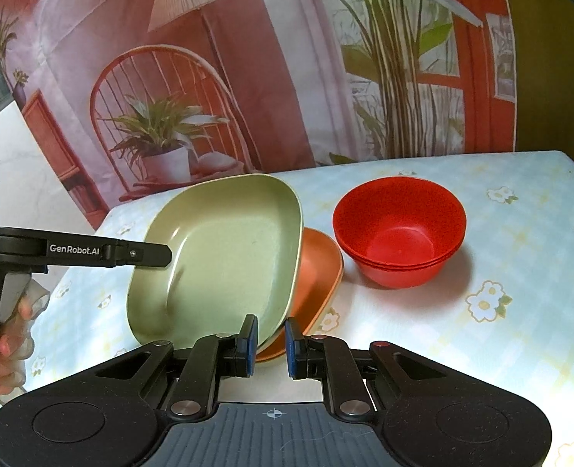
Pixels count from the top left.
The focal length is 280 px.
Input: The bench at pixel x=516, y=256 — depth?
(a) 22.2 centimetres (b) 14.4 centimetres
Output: a
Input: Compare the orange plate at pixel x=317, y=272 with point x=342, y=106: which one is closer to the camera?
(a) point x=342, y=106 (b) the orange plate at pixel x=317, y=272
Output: b
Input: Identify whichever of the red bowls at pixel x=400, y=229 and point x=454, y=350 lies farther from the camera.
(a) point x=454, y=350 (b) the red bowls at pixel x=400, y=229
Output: b
